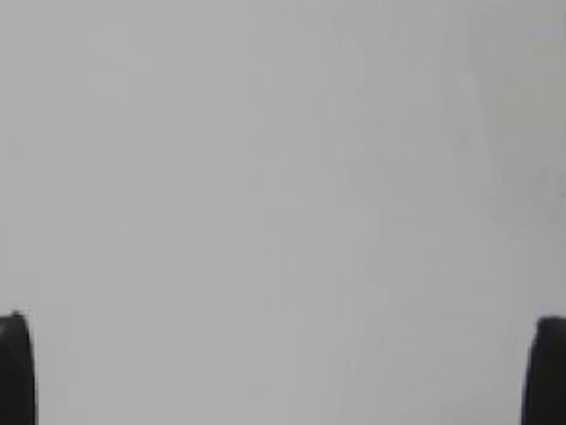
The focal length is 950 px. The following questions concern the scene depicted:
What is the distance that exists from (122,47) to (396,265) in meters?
0.18

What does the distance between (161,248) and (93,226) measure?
0.102 feet

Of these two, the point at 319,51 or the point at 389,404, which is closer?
the point at 389,404

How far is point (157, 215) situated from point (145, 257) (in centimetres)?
2.1

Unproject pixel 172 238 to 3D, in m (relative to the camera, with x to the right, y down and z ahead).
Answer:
(-0.046, 0.011, 0.397)

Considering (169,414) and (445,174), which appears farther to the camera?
(445,174)

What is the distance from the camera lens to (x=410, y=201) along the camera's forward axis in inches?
15.92

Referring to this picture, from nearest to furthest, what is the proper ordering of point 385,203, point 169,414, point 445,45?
point 169,414 → point 385,203 → point 445,45

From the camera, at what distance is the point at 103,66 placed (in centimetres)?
45.3

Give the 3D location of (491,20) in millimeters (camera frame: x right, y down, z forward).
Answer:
(104, -96, 472)

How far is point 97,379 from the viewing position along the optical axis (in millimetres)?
362

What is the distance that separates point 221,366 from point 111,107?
0.14 m

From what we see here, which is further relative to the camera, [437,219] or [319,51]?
[319,51]

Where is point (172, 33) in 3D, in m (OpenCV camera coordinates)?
(-0.055, -0.089, 0.465)

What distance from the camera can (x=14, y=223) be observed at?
40.0 cm

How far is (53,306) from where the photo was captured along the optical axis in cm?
37.8

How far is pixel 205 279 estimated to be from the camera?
386 mm

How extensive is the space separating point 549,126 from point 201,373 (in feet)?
0.64

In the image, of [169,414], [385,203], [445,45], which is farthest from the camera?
[445,45]

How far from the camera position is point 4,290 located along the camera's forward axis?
0.38 meters

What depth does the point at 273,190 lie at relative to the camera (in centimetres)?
40.5

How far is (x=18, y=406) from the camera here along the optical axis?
11.3cm

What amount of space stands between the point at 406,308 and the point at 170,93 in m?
0.15
